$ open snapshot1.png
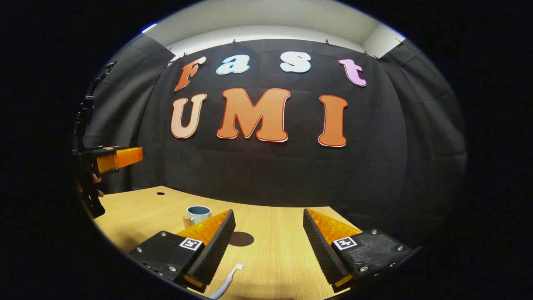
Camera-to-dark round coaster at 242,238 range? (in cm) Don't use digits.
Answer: thirty-five centimetres
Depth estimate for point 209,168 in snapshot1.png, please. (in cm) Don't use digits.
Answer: seventy centimetres
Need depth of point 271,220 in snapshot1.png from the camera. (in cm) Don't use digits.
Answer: fifty centimetres
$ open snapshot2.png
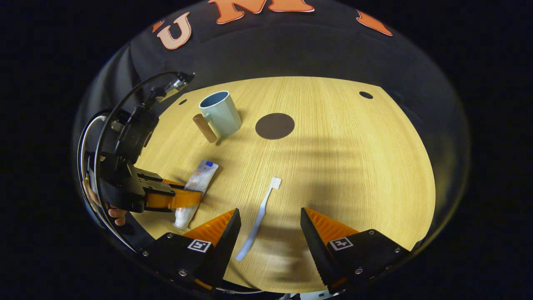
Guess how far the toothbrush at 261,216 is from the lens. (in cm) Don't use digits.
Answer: nineteen centimetres
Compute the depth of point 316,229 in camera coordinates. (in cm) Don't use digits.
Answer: nine centimetres
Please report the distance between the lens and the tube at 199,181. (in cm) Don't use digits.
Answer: twenty-two centimetres
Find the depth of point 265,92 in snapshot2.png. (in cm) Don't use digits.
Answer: forty-four centimetres
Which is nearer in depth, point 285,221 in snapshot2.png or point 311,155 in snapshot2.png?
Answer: point 285,221 in snapshot2.png
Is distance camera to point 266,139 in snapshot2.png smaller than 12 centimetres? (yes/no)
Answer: no
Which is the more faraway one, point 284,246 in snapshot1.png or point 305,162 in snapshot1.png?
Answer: point 305,162 in snapshot1.png
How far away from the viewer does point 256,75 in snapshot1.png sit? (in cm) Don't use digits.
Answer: sixty-three centimetres
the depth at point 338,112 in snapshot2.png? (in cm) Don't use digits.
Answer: thirty-one centimetres
